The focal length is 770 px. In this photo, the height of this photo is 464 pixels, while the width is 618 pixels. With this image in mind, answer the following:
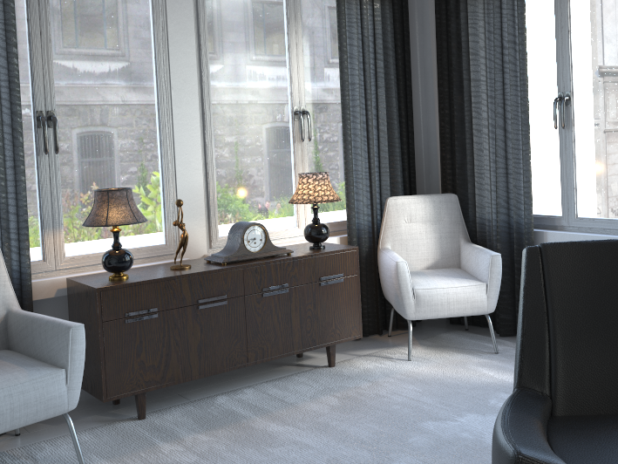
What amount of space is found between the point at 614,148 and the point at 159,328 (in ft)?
8.04

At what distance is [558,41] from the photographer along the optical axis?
4114 mm

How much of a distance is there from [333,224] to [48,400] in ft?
6.90

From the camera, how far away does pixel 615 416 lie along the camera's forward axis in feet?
7.28

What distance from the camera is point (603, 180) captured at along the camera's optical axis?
403 centimetres

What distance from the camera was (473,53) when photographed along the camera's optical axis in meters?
4.45

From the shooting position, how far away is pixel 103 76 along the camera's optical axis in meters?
3.72

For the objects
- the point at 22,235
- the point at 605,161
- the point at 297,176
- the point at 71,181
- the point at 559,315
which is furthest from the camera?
the point at 297,176

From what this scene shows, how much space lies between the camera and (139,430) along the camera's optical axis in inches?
131

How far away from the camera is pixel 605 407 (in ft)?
7.49

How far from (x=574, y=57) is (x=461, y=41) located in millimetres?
731

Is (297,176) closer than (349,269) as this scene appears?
No

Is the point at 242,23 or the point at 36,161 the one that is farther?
the point at 242,23

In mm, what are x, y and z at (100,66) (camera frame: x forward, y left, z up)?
(3711, 1004, 797)

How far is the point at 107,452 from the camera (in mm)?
3108

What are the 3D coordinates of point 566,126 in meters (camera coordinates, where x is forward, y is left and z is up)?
(4.14, -1.40, 0.57)

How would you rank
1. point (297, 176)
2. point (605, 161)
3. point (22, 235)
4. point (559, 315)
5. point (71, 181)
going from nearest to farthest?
point (559, 315)
point (22, 235)
point (71, 181)
point (605, 161)
point (297, 176)

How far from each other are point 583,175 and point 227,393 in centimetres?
219

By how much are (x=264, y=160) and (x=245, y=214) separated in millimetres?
325

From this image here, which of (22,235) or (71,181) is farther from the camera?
(71,181)

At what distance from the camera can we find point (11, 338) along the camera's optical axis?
3.24m

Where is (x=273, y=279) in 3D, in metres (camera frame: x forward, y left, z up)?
(3.75, 0.17, -0.23)

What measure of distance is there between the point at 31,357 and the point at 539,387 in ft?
6.39
